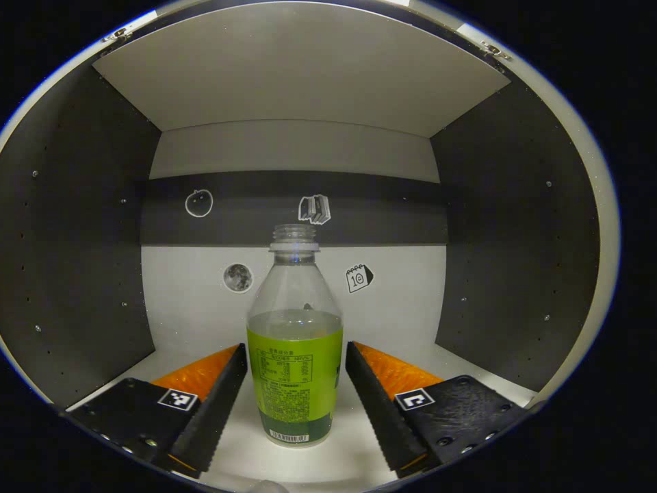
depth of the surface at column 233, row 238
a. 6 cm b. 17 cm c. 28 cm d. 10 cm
c
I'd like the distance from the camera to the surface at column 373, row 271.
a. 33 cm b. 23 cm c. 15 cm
a
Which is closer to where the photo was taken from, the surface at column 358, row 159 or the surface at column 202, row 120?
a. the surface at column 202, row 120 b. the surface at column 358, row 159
a
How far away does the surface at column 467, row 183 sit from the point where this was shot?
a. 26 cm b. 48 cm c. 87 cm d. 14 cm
a
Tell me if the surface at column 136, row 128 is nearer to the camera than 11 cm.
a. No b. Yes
a
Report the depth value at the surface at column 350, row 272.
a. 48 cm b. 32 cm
b
